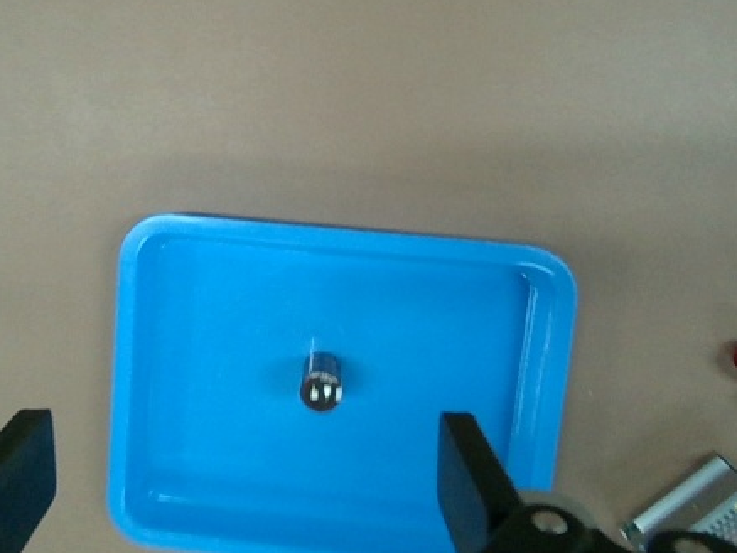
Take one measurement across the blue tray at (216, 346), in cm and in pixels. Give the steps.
Real span ~ 33.6 cm
Edge pixels: (111, 380), (560, 421)
Apparent span = sqrt((560 - 111)**2 + (421 - 380)**2) = 451 px
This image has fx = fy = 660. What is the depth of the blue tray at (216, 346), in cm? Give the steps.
Depth = focal length * real span / apparent span = 660 * 33.6 / 451 = 49.2 cm
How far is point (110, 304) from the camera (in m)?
0.520
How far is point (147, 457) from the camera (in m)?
0.526
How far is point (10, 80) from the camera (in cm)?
50.5
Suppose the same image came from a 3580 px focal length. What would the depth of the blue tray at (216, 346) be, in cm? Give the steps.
Depth = focal length * real span / apparent span = 3580 * 33.6 / 451 = 266.7 cm
